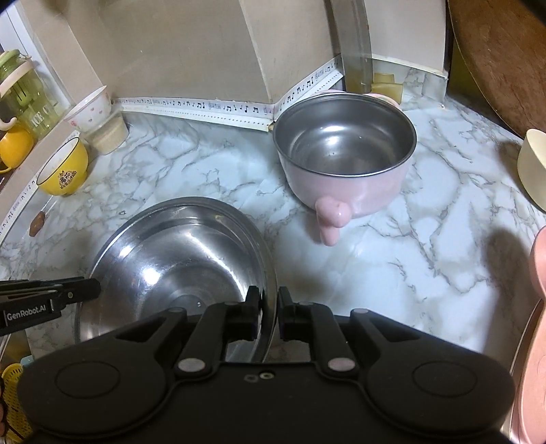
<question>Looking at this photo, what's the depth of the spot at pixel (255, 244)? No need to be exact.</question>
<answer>Looks like 0.16m.</answer>
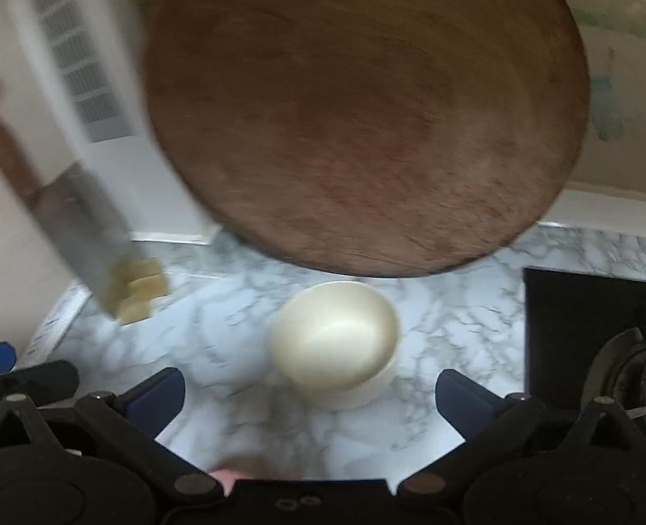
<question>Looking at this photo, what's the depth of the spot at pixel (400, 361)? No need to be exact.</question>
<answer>Looks like 0.35m.</answer>
